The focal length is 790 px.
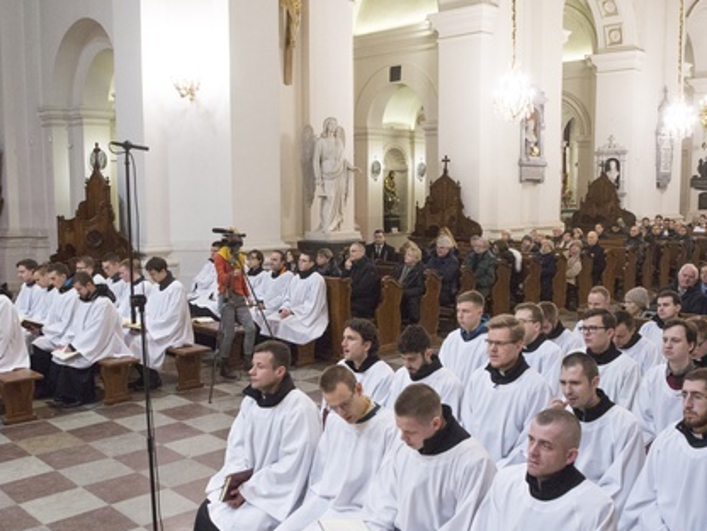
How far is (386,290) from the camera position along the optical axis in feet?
33.6

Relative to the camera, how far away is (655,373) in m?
5.01

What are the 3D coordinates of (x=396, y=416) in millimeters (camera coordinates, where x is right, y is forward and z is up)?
(182, 3308, -629)

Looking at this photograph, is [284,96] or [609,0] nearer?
[284,96]

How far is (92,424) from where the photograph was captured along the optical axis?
24.3ft

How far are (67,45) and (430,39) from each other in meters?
10.4

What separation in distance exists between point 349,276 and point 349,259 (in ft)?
0.87

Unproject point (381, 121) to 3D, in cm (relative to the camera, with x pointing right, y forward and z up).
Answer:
(87, 2457, 443)

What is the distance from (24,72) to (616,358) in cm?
1435

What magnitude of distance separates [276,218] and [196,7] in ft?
10.9

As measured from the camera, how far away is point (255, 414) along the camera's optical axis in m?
4.27

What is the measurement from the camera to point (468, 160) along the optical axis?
16.8 m

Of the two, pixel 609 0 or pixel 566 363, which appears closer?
pixel 566 363

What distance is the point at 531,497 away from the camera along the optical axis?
9.41 feet

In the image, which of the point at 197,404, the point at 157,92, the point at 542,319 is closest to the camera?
the point at 542,319

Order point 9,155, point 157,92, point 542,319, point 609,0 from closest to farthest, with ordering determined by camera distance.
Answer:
point 542,319
point 157,92
point 9,155
point 609,0

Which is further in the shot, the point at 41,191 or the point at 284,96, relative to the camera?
the point at 41,191

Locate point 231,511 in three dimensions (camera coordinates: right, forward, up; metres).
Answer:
(-0.62, 4.09, -1.26)

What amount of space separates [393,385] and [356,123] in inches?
785

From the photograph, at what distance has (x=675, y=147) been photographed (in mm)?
22327

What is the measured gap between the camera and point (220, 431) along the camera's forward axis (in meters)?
7.11

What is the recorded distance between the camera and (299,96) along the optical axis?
1285 centimetres

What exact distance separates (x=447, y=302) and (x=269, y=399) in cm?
765
